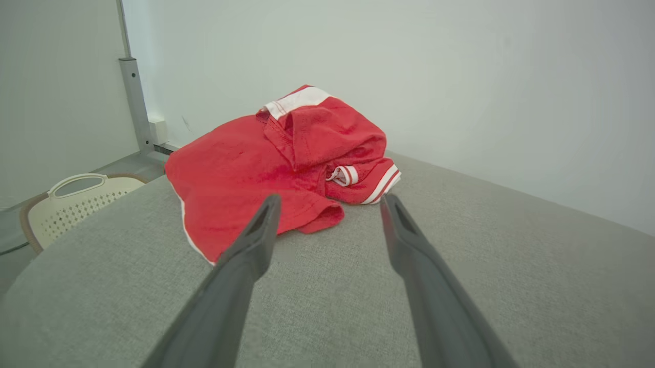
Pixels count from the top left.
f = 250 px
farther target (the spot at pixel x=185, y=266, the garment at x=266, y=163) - the garment at x=266, y=163
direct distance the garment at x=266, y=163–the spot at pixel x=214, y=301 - 24 centimeters
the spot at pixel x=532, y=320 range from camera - 22 centimeters
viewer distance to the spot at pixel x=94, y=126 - 72 centimeters
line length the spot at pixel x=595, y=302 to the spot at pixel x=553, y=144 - 45 centimeters
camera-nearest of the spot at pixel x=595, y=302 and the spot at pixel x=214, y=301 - the spot at pixel x=214, y=301
